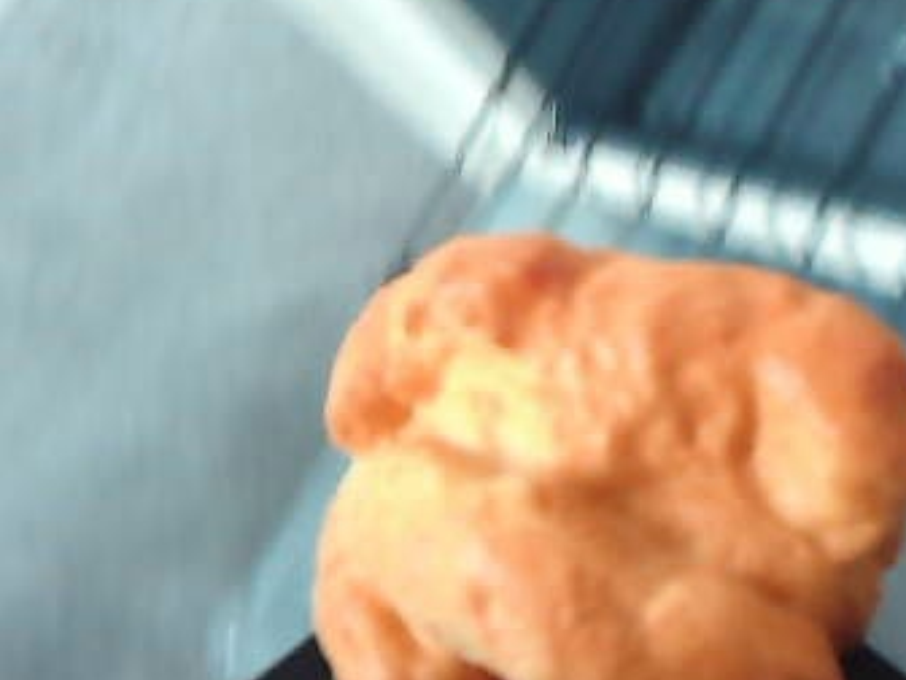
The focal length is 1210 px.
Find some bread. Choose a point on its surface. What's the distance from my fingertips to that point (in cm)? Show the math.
Where the fingertips would meet: pixel (583, 636), depth ≈ 12.3 cm
Bread: pixel (616, 524), depth ≈ 8.9 cm
Ahead = object depth - fingertip depth = 8.9 - 12.3 = -3.4 cm
Right of the fingertips ≈ 0.2 cm
Down from the fingertips ≈ -1.6 cm
Straight-line distance = sqrt(ahead^2 + right^2 + down^2) = sqrt((-3.4)^2 + 0.2^2 + (-1.6)^2) = 3.8 cm
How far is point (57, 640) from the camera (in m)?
0.454
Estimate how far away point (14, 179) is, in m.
0.649
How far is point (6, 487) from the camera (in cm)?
51.8
